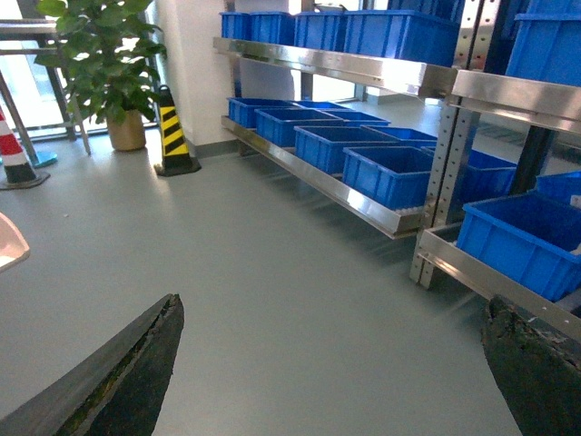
is the point at <473, 68> closer than 60 inches to the camera
Format: JSON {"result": true}
the depth at the point at <553, 183> in inches? Format: JSON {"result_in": 55.4}
I need to know: is the point at <118, 401> over 2 inches from the camera? Format: JSON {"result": true}
Tell me the distance from the viewpoint to the point at <546, 313>. Use inches. Format: JSON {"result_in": 40.0}
The point at <516, 370> — depth in inches? Format: JSON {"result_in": 3.4}
